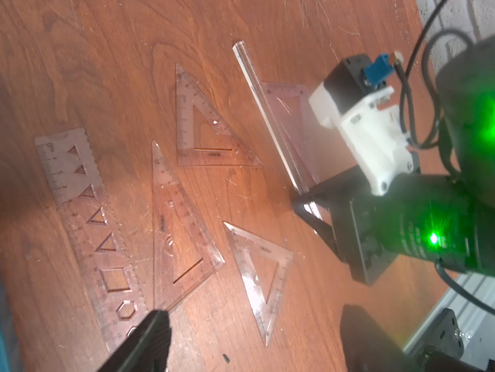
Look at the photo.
<question>Identify whether the long stencil ruler @ (113,291) is left or right of the gripper in the image.
[1] right [2] left</question>
<answer>[2] left</answer>
<question>I'd like the distance from the camera to the long stencil ruler @ (113,291).
[1] 2 inches [2] 4 inches [3] 8 inches</question>
<answer>[3] 8 inches</answer>
